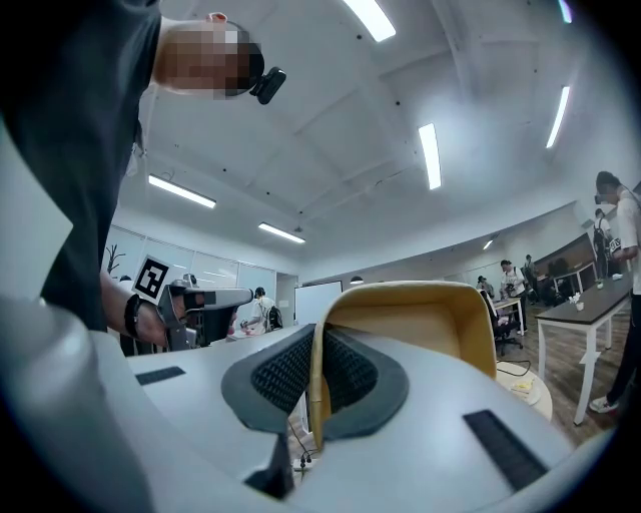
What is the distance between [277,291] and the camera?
5.058m

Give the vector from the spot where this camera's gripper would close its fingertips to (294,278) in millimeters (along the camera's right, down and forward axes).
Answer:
(-917, 767, 4991)

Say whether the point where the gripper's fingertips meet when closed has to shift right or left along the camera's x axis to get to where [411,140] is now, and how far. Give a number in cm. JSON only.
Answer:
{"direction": "right", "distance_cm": 159.0}

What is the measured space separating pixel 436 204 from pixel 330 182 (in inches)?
102.94

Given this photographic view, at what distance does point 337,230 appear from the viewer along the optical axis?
4.698m

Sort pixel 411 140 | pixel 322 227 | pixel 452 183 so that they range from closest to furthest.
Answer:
pixel 411 140
pixel 452 183
pixel 322 227

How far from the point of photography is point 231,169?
2.584m

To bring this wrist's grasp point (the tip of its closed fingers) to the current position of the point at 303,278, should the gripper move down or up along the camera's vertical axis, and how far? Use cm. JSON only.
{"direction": "down", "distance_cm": 75.3}

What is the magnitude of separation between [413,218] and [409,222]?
14.3 cm

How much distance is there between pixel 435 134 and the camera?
121.3 cm

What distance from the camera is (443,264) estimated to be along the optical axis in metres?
5.185

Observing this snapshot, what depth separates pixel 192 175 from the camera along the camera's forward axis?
95.40 inches

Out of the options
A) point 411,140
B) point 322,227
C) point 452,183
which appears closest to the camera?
point 411,140

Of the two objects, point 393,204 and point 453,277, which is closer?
point 393,204

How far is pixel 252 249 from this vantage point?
160.92 inches

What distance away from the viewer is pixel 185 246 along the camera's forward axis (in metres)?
2.750

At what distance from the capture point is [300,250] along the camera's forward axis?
5.407m

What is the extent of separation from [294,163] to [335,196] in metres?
1.276

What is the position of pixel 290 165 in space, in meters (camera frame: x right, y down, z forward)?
(-0.611, -1.737, 2.712)

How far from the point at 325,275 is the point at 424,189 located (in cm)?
355.7

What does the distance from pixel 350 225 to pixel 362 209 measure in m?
0.634

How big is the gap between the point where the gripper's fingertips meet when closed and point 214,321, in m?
0.210

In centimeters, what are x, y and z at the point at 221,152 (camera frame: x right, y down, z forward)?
(-185.4, -187.6, 220.1)

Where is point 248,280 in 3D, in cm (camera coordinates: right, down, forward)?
(-193.1, 68.7, 375.4)

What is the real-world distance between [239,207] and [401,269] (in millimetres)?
6346

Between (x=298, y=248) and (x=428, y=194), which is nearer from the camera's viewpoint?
(x=428, y=194)

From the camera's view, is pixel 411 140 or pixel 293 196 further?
pixel 293 196
